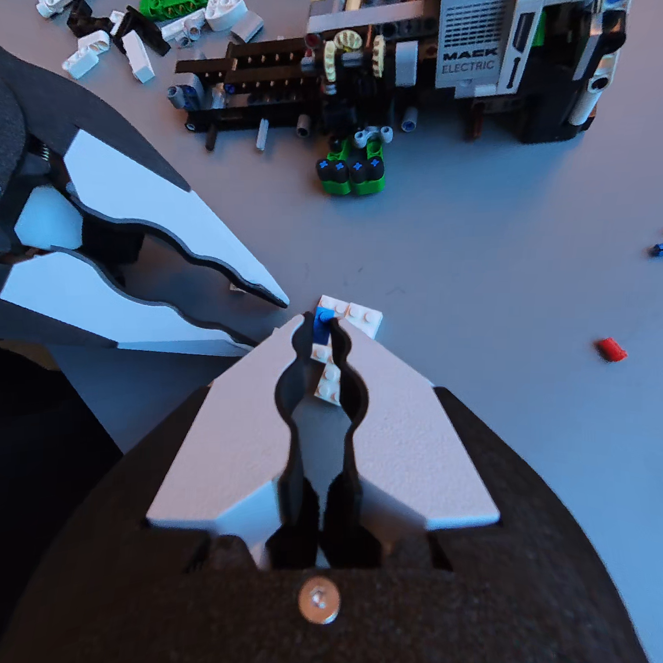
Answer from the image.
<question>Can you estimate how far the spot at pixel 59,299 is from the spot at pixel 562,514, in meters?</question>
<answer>Just about 0.167 m.</answer>
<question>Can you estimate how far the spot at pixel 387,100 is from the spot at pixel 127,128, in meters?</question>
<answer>Just about 0.107 m.</answer>
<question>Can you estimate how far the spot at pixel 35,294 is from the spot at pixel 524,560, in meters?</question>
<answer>Just about 0.166 m.</answer>
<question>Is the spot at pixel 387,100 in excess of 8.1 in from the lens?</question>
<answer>no</answer>
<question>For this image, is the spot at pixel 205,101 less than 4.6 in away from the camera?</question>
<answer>no</answer>
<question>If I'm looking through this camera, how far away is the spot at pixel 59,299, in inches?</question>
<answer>Maybe 5.2 in.</answer>
